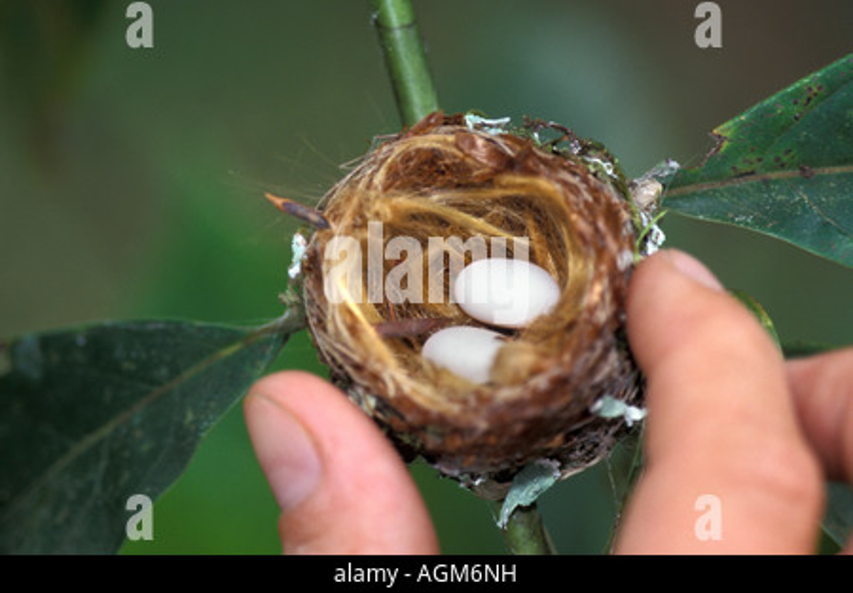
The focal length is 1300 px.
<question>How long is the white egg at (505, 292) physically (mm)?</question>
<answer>13 mm</answer>
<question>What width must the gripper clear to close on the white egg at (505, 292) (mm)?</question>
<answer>8 mm</answer>
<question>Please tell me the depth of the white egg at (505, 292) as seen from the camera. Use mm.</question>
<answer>162 mm</answer>
